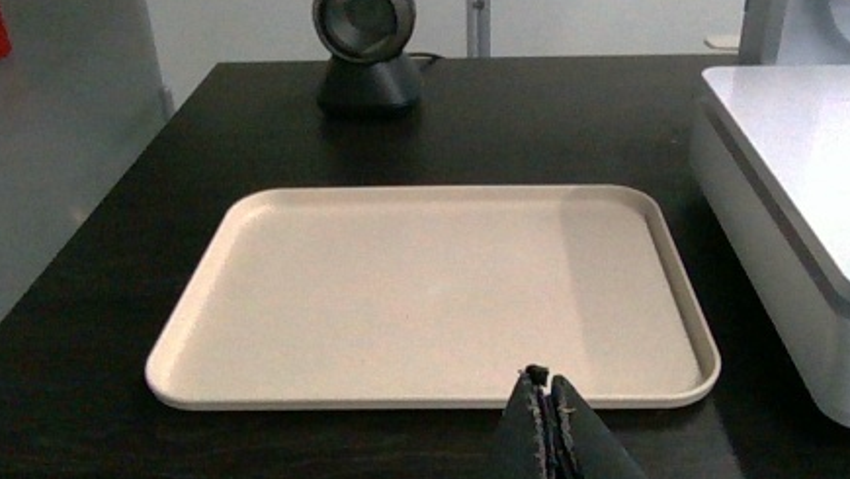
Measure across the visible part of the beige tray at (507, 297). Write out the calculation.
Actual size ≈ 30.1 cm
Opposite edges: (182, 297), (692, 297)
Apparent size = 692 − 182 = 510 px
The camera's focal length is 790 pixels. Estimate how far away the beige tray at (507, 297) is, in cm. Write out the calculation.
Depth = focal length × actual size ÷ apparent size = 790 × 30.1 ÷ 510 = 46.6 cm
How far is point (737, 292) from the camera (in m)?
0.473
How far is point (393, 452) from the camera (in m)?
0.376
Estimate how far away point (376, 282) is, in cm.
49.4
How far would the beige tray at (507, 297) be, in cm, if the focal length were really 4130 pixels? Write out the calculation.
Depth = focal length × actual size ÷ apparent size = 4130 × 30.1 ÷ 510 = 243.8 cm
